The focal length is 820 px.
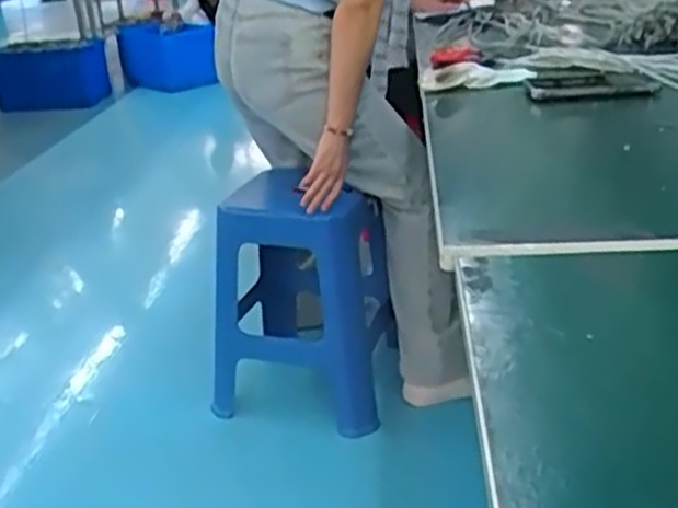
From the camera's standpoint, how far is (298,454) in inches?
70.58

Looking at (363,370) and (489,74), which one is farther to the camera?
(363,370)

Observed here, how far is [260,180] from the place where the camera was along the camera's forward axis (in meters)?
1.98

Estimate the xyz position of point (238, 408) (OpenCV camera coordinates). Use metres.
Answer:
(-0.228, 0.351, 1.861)

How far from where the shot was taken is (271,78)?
65.47 inches

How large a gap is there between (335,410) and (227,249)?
0.43 meters

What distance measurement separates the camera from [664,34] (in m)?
1.47

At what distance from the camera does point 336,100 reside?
1.69 meters

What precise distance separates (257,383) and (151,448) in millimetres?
349

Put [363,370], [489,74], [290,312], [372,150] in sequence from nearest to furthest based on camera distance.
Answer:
1. [489,74]
2. [372,150]
3. [363,370]
4. [290,312]

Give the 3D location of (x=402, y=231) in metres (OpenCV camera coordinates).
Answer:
(0.138, -0.049, 1.784)

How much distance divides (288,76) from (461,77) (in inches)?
18.60

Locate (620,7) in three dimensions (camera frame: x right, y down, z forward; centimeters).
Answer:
(59.9, -52.5, 175.0)

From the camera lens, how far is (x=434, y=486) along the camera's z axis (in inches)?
65.26

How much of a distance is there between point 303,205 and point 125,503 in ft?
2.92

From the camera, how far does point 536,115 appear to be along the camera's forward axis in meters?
1.17

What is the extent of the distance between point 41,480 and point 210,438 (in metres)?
0.51

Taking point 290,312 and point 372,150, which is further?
point 290,312

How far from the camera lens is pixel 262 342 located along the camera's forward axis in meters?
1.87

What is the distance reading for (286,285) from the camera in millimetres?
2159

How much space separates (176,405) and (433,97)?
41.73 inches

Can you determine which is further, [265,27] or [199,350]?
[199,350]

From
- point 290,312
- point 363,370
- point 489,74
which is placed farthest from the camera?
point 290,312
